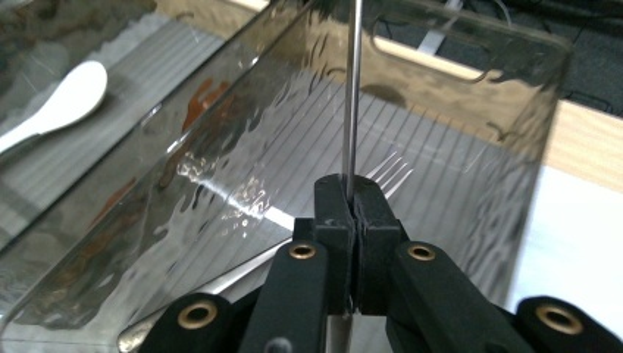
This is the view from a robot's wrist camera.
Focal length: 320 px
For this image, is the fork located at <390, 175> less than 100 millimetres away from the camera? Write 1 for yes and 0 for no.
0
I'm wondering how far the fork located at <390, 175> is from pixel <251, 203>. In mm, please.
Approximately 97 millimetres.
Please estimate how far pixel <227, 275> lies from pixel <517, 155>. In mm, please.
Roughly 181 millimetres in a straight line.
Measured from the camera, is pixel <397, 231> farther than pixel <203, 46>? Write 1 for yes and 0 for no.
0
